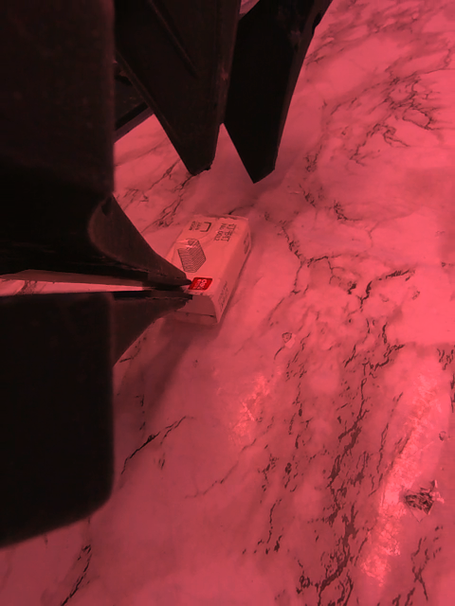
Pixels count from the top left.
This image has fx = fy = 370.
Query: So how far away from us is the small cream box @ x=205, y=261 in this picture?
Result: 16.0 cm
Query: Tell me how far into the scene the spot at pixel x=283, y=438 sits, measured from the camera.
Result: 12.4 cm
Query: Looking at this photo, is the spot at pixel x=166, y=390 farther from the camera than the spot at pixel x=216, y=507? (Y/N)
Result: Y
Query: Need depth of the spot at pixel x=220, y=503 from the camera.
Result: 11.5 cm
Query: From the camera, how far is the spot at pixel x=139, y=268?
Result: 9.7 cm
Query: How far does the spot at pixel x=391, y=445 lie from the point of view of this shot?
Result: 11.7 cm
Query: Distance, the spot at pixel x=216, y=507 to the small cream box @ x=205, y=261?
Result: 9.4 cm
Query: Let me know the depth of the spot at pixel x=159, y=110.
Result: 15.4 cm
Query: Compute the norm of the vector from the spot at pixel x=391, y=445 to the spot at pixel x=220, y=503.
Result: 5.7 cm
